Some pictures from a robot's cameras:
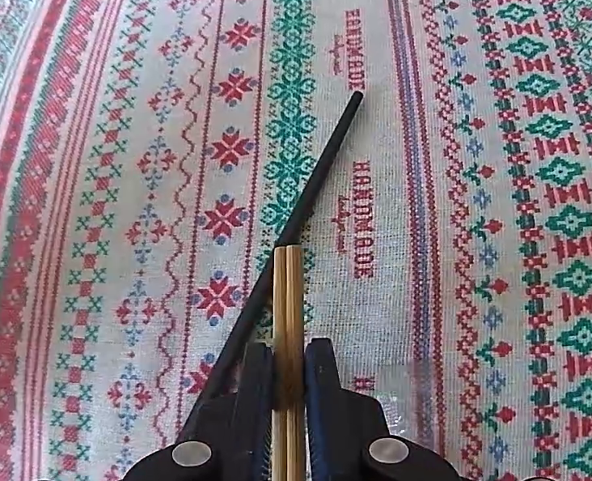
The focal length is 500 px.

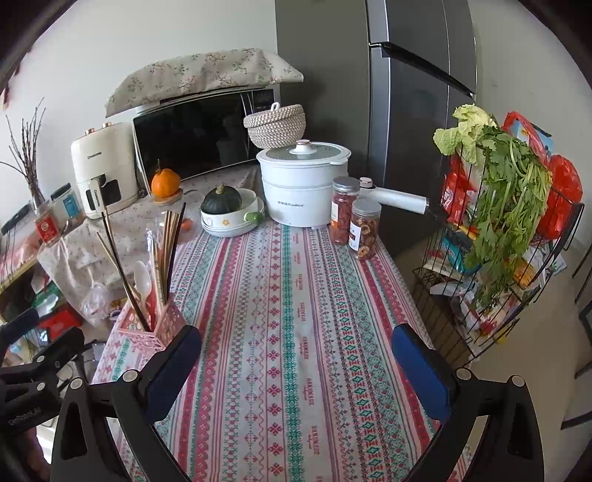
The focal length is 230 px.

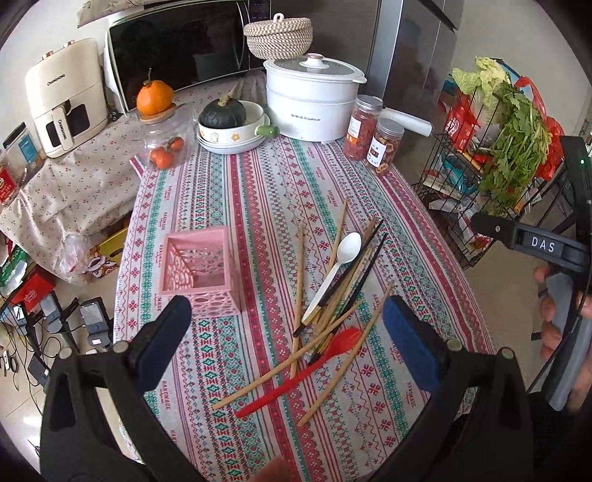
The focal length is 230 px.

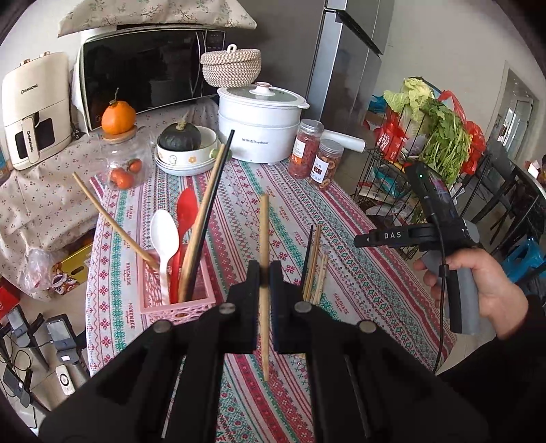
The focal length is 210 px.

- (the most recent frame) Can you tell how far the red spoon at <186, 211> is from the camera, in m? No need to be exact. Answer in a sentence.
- Looking through the camera, the red spoon at <186, 211> is about 0.21 m away.
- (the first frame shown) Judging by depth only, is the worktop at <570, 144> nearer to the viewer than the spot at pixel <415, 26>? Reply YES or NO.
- YES
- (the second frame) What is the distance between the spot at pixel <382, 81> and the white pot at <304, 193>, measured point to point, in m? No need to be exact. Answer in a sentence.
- The actual distance between the spot at pixel <382, 81> and the white pot at <304, 193> is close to 0.40 m.
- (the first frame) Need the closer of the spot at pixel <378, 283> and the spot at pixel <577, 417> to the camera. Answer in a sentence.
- Between the spot at pixel <378, 283> and the spot at pixel <577, 417>, the lens is nearest to the spot at pixel <577, 417>.
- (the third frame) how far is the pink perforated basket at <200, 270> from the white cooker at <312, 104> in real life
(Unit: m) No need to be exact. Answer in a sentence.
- The vector from the white cooker at <312, 104> to the pink perforated basket at <200, 270> has a length of 0.39 m.
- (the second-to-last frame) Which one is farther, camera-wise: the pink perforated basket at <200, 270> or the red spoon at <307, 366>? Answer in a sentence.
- Of the pink perforated basket at <200, 270> and the red spoon at <307, 366>, the more distant from the viewpoint is the pink perforated basket.
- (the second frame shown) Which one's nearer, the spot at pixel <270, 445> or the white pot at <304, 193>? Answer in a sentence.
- When the spot at pixel <270, 445> and the white pot at <304, 193> are compared by distance to the camera, the closer is the spot at pixel <270, 445>.
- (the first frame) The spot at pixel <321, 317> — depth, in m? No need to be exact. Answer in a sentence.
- The distance from the camera to the spot at pixel <321, 317> comes out to 0.15 m.
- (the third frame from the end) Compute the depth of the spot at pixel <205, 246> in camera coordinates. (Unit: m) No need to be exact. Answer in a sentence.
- The spot at pixel <205, 246> appears at a camera distance of 0.54 m.
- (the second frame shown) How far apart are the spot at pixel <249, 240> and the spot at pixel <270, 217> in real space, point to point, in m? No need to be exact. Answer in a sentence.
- The spot at pixel <249, 240> and the spot at pixel <270, 217> are 0.09 m apart.
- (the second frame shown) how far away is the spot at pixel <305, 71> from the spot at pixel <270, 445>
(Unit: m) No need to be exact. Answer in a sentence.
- In the real scene, the spot at pixel <270, 445> and the spot at pixel <305, 71> are separated by 1.05 m, point to point.
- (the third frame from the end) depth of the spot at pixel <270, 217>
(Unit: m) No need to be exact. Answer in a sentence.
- From the lens, the spot at pixel <270, 217> is about 0.60 m away.
